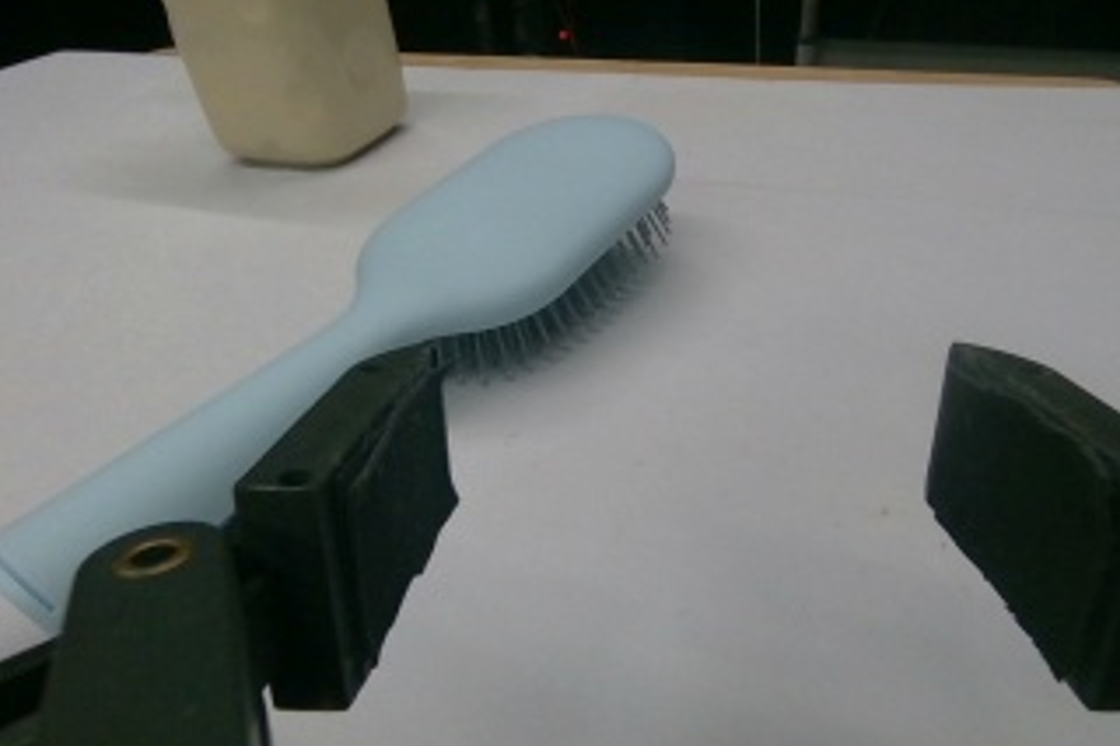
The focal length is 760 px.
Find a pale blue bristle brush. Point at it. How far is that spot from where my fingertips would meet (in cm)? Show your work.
Where the fingertips would meet: pixel (689, 419), depth ≈ 11.2 cm
Pale blue bristle brush: pixel (474, 260), depth ≈ 21.0 cm
Forward = object depth − fingertip depth = 21.0 − 11.2 = 9.8 cm
Right of the fingertips ≈ -5.1 cm
Down from the fingertips ≈ -3.8 cm
Distance = √(forward² + right² + down²) = √(9.8² + (-5.1)² + (-3.8)²) = 11.7 cm
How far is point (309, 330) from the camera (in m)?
0.256
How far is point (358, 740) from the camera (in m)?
0.142
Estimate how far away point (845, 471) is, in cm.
19.0
